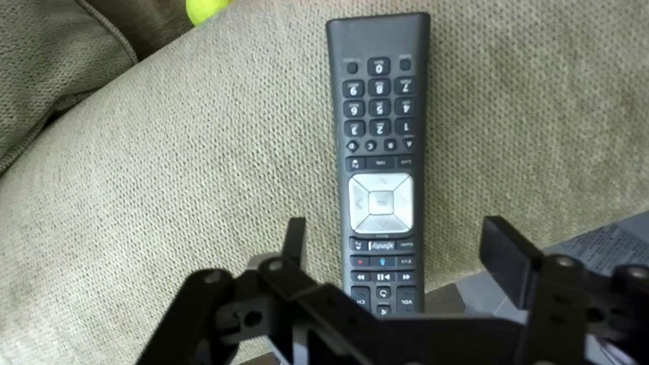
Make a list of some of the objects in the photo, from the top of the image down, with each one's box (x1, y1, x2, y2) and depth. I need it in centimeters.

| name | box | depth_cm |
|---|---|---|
| beige couch | [0, 0, 649, 365] | 23.1 |
| black remote control | [326, 13, 430, 316] | 17.6 |

